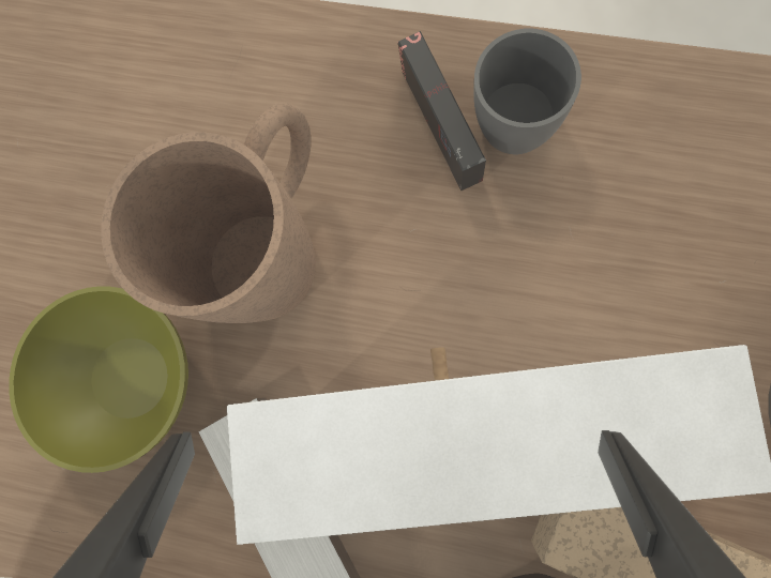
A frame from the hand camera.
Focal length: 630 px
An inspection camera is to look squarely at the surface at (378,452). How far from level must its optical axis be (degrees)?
90

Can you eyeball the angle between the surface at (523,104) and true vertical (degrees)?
90

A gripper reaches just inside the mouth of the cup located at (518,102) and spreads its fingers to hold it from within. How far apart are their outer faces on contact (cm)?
4.4

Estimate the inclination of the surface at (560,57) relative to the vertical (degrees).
1

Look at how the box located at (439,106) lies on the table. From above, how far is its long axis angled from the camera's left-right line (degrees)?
66

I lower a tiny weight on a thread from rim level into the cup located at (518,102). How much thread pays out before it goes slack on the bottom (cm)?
4.3

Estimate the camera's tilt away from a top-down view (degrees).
10

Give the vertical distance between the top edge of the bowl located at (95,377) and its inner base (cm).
3.3

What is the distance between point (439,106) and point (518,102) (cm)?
5.0

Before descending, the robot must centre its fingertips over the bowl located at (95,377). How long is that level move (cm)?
15.8

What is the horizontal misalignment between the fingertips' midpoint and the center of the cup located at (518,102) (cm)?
16.4

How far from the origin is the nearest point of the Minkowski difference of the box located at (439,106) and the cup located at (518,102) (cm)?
0.6

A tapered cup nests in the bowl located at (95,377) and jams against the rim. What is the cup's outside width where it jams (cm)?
8.5

